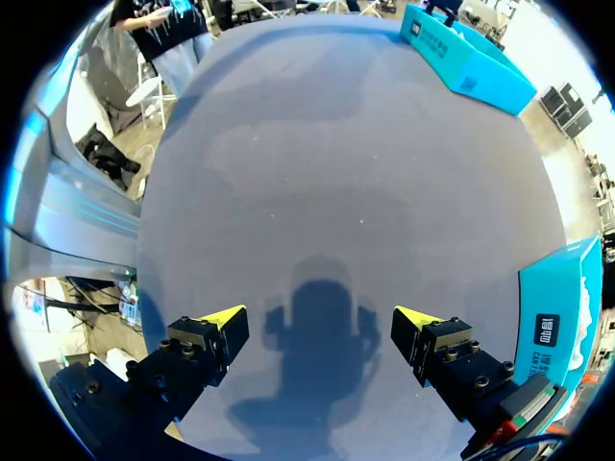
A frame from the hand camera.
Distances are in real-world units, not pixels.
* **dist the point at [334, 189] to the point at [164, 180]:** 29 cm
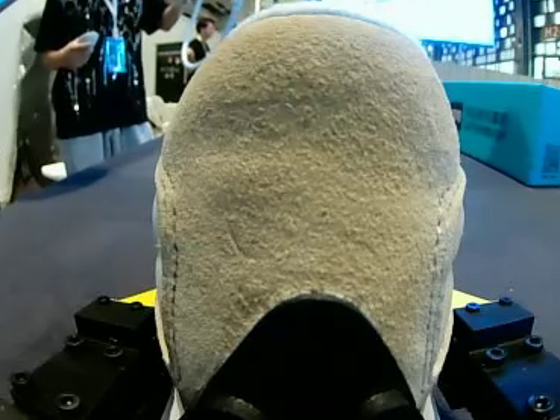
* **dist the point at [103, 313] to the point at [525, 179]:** 47 cm
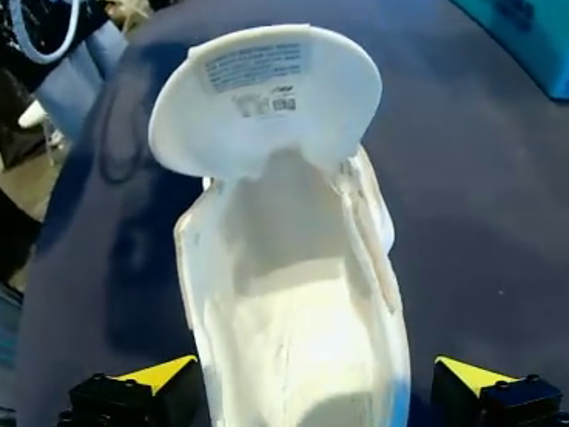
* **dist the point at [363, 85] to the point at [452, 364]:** 10 cm
